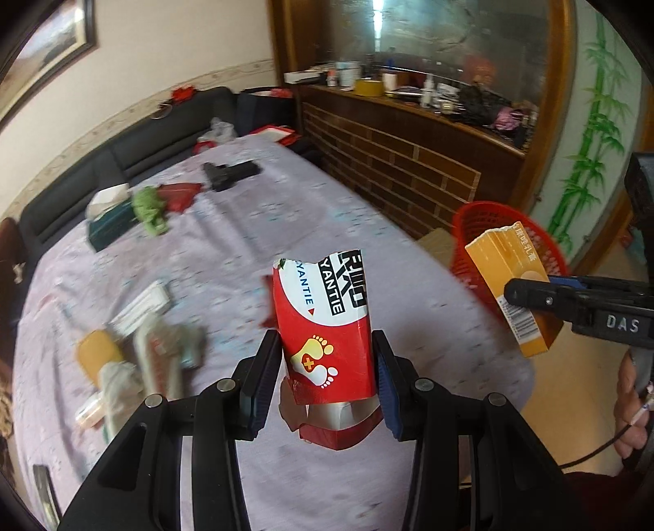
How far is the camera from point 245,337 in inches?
10.49

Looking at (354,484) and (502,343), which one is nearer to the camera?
(354,484)

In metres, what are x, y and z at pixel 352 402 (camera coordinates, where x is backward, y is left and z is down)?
(-0.100, -0.012, 0.058)

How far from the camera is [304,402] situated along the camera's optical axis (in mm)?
101

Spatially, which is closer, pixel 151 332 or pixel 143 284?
pixel 151 332

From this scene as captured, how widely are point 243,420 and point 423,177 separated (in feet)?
2.602

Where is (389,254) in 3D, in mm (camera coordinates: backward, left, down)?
(-329, -85, -23)

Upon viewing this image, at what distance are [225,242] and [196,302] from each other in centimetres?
10.8

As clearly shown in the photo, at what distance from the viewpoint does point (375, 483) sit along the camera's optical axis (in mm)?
160

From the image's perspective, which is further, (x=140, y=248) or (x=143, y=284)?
(x=140, y=248)

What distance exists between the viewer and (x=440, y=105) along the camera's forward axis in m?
0.489

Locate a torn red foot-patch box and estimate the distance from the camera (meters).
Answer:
[323, 327], 0.102 meters

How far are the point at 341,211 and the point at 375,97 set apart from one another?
0.553 meters

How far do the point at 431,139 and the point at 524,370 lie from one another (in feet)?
2.050

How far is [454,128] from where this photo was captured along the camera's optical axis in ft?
1.681

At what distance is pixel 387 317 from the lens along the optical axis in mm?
271

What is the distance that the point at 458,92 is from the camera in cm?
51.9

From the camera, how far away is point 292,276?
0.360 feet
